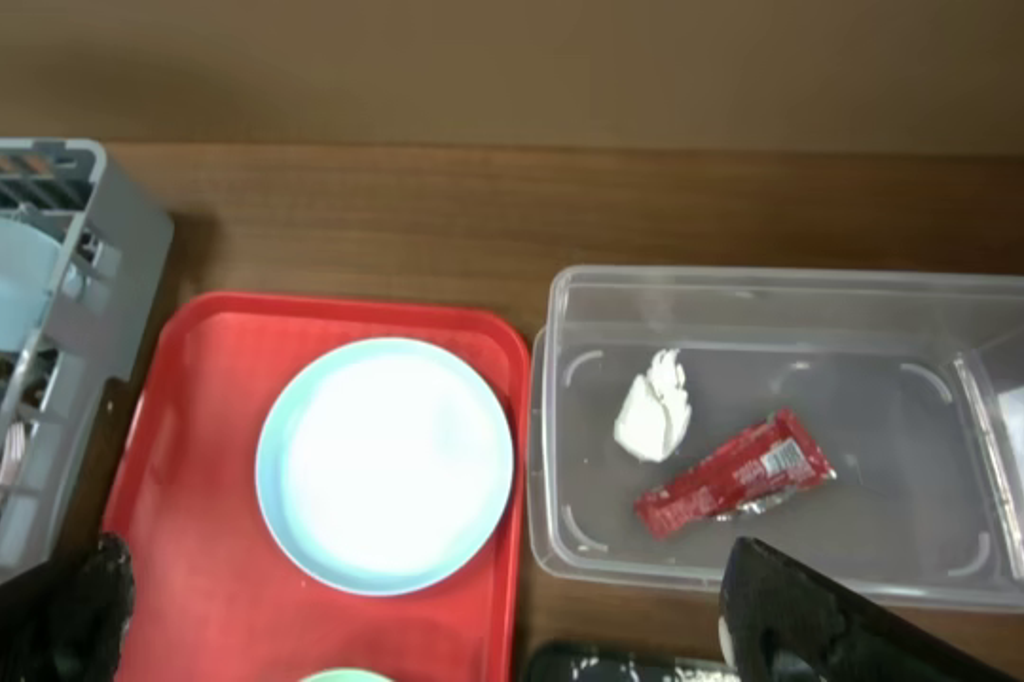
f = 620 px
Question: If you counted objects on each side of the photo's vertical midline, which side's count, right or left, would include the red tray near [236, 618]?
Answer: left

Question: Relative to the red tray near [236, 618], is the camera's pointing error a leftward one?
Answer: no

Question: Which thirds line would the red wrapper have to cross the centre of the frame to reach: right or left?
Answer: left

